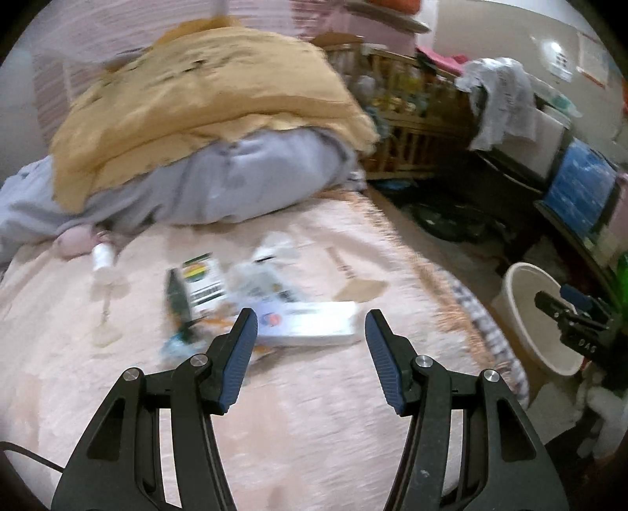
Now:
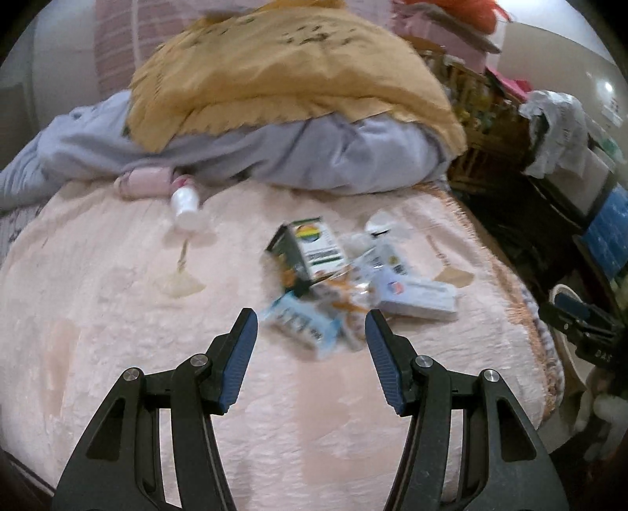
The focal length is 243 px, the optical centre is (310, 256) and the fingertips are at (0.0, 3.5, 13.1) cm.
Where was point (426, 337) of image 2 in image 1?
[318, 366]
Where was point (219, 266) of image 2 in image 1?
[132, 314]
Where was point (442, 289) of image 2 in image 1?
[336, 309]
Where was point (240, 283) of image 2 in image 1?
[147, 328]
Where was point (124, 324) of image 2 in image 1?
[69, 374]
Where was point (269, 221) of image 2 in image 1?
[171, 263]
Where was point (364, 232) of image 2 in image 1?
[251, 261]
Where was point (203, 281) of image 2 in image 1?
[121, 329]
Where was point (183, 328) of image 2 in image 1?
[108, 373]
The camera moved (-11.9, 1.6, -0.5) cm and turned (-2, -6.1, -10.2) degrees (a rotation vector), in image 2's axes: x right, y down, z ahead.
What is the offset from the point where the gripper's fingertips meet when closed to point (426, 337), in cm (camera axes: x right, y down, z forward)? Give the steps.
Same point in image 1: (318, 366)
Lens distortion: too large to triangulate
Estimated depth: about 24.6 cm
Right of the camera: about 13.4 cm
Down from the camera: about 9.2 cm
From the fingertips = (right, down, depth) - fingertips = (13.4, 9.2, 24.6) - (0.0, 3.5, 13.1) = (13.4, 5.7, 11.5) cm
Between the fingers? no
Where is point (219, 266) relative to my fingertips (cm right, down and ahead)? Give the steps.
Same point in image 1: (132, 314)
Lens distortion: too large to triangulate
Estimated depth: about 31.2 cm
Right of the camera: about -12.4 cm
Down from the camera: about 1.3 cm
From the fingertips = (right, down, depth) - fingertips = (-12.4, 1.3, 31.2) - (0.0, 3.5, 13.1) = (-12.4, -2.2, 18.1) cm
Between the fingers? no
